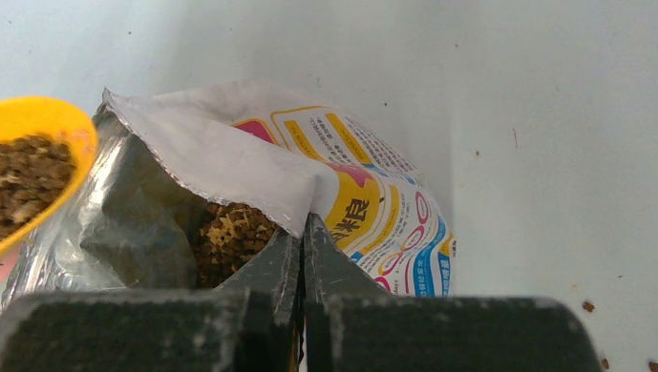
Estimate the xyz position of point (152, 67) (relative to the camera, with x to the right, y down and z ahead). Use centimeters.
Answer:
(-25.2, -16.9, 56.5)

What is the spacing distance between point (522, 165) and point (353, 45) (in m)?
0.26

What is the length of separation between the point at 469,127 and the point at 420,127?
0.05 metres

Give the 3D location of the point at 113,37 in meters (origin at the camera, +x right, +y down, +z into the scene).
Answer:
(-0.329, -0.226, 0.598)

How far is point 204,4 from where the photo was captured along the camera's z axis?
1.977 feet

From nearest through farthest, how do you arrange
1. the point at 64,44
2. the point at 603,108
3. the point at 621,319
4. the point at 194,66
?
the point at 621,319 < the point at 603,108 < the point at 194,66 < the point at 64,44

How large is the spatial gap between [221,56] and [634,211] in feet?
1.68

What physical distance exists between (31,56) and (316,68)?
0.46 meters

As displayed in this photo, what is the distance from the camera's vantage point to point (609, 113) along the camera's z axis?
18.16 inches

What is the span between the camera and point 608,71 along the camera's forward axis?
1.582ft

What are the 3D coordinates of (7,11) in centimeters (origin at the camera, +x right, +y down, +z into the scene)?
(-54.8, -29.7, 65.3)

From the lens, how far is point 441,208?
0.44 metres

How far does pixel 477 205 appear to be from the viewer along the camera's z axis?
1.434ft

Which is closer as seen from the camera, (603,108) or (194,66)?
(603,108)

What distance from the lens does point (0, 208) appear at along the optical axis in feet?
0.52

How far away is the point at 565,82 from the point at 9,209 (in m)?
0.53

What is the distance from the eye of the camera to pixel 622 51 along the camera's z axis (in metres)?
0.49

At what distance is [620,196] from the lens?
426 millimetres

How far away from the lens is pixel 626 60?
0.48 m

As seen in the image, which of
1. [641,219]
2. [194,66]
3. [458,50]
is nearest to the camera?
[641,219]

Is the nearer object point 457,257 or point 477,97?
point 457,257

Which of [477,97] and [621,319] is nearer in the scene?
[621,319]

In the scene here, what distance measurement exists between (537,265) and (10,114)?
42.7cm
